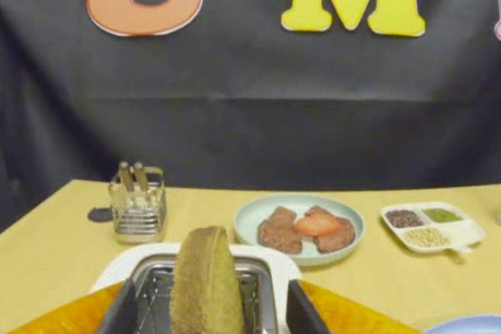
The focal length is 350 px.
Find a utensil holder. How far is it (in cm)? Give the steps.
Position in the image: (138, 203)
Edges: (110, 208), (165, 203)
Apparent size = √((165 - 110)² + (208 - 203)²) = 55 px
Real size ≈ 8.1 cm
Distance from the camera = focal length × real size / apparent size = 350 × 8.1 / 55 = 51.5 cm
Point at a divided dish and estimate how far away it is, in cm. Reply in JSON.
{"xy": [431, 226], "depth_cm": 47.8}
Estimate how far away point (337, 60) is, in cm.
72.2
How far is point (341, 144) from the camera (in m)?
0.76
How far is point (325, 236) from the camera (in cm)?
48.0
